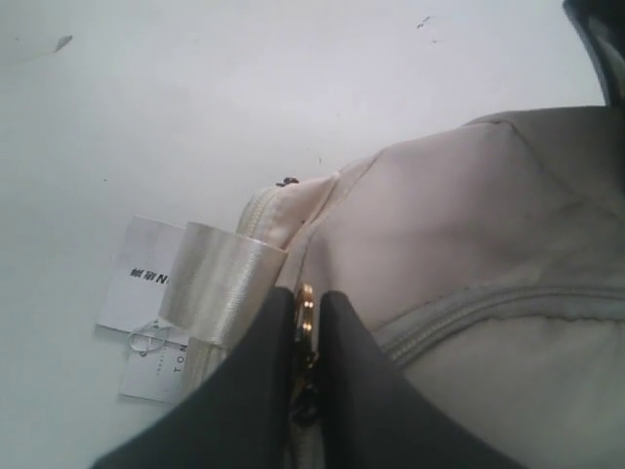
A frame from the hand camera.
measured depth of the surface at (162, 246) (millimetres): 297
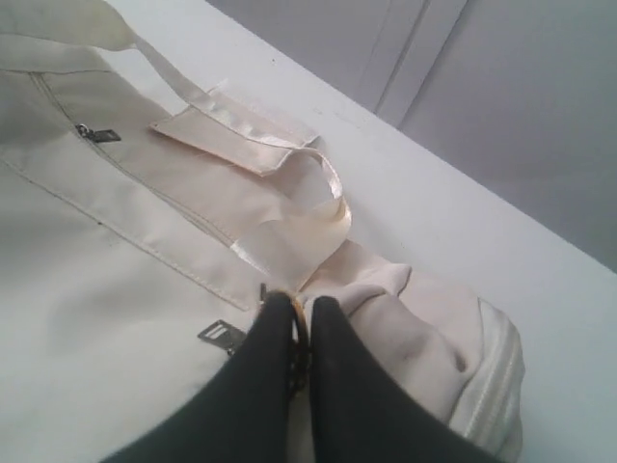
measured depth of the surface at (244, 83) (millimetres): 481
